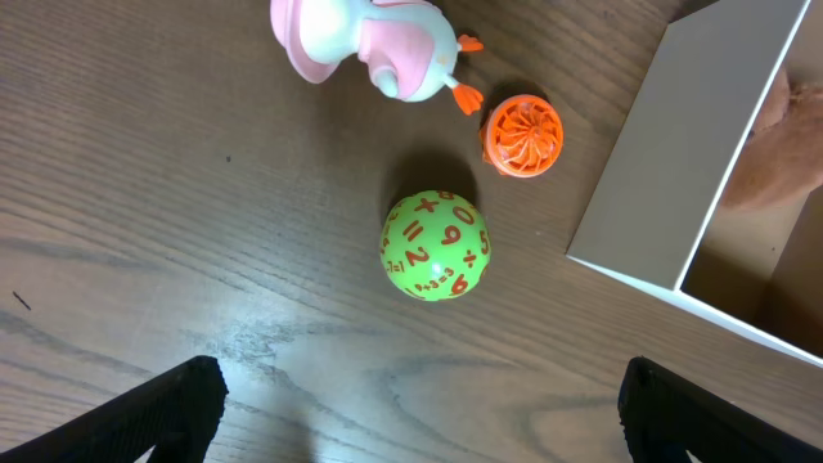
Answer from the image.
Operator: Compared with the green number ball, does the orange disc have more room between it and the photo's bottom edge?
A) yes B) no
Robot: A
Operator: Would moving the brown plush toy at x=778, y=169 rightward in the camera view bring it horizontally closer to the green number ball?
A) yes B) no
Robot: B
Operator: Measured horizontally, which side edge of the photo is a shorter distance from the brown plush toy at x=778, y=169: left or right?
A) left B) right
Robot: B
Operator: To find the pink-and-white duck toy at x=395, y=31 in the image after spotting the orange disc, should I look right or left?
A) left B) right
Robot: A
Operator: In an image editor, if I drag the orange disc horizontally until it overlaps the gripper, which direction, left or right, do I drag?
A) right B) left
Robot: B
